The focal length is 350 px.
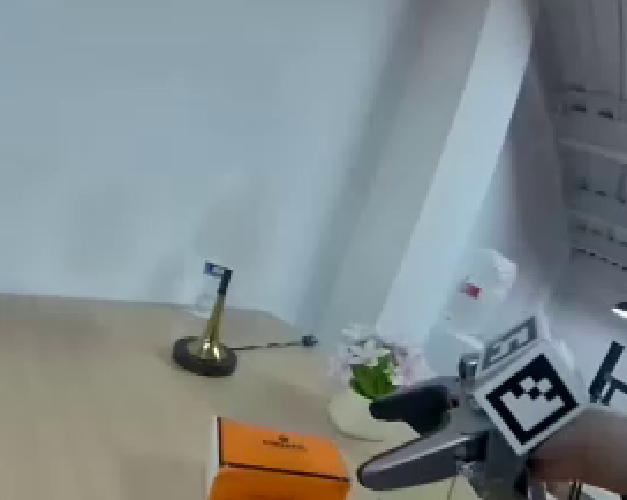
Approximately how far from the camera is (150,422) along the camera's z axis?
1.230ft

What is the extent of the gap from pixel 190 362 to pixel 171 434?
18.5cm

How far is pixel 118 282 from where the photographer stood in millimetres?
718

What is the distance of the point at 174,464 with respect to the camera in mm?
319

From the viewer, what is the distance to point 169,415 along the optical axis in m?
0.402

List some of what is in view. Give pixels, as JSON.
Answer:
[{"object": "box", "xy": [284, 464]}]

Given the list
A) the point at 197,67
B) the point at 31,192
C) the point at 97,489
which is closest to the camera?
the point at 97,489

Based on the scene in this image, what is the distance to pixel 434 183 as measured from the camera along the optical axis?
1046 mm

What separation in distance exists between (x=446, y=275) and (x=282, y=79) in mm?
785

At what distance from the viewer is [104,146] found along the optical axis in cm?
65.8

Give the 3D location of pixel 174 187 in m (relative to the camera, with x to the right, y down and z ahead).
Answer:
(-0.308, -0.150, 0.771)

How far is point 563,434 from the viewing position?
215mm

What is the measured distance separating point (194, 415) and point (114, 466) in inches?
5.84

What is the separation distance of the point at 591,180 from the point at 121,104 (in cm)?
344.6

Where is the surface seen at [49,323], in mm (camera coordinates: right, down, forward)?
(-469, 105, 514)

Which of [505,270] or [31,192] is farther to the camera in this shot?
[505,270]

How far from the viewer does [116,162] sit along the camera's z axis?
0.680 meters

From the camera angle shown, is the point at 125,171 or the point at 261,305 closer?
the point at 125,171
